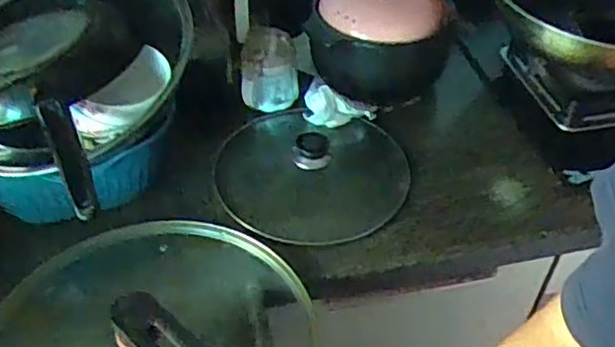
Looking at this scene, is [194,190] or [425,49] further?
[425,49]

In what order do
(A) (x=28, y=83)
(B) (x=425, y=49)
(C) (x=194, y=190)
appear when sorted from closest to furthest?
(A) (x=28, y=83) → (C) (x=194, y=190) → (B) (x=425, y=49)

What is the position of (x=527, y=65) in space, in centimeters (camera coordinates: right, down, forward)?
(34.7, -17.0, 100.5)

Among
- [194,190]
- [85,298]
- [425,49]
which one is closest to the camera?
[85,298]

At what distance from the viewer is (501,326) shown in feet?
3.171

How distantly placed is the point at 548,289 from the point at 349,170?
340mm

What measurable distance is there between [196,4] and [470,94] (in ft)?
1.626

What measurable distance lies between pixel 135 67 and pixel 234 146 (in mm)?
196

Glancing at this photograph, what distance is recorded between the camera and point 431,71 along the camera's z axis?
967 millimetres

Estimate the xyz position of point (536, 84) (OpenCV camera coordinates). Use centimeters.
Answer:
(36.6, -14.2, 101.7)

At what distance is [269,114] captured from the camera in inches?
36.20

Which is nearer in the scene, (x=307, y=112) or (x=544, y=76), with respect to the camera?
(x=307, y=112)

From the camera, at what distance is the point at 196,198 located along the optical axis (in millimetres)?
806

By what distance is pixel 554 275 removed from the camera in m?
0.899

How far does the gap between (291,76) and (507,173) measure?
0.330m

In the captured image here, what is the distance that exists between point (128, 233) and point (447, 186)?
417mm

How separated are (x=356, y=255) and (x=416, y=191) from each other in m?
0.147

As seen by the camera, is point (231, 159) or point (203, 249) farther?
point (231, 159)

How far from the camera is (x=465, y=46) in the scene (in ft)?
3.139

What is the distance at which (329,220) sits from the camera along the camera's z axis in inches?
31.42

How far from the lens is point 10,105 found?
0.682 meters

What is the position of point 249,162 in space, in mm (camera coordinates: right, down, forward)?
(-79, -15, 879)

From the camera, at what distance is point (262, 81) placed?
88.5 cm
